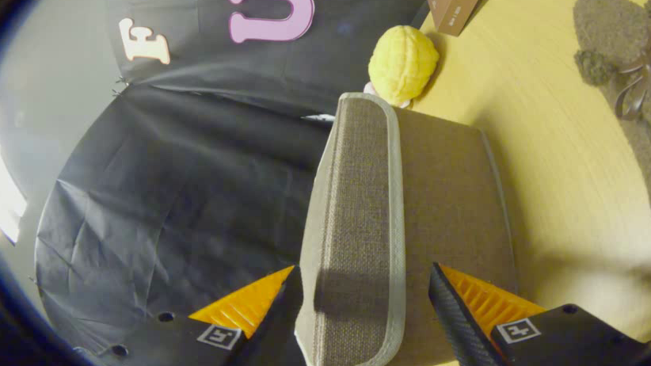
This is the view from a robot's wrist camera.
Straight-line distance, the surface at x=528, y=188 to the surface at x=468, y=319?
177 mm.
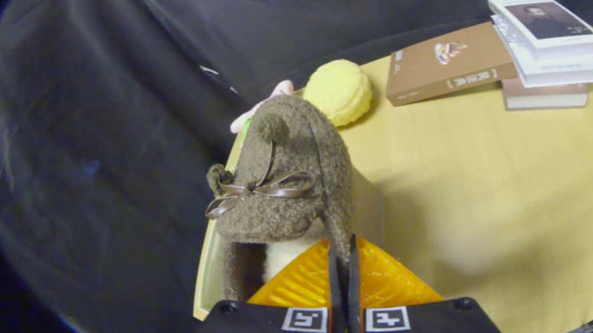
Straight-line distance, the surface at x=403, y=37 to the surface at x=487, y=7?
307 mm.
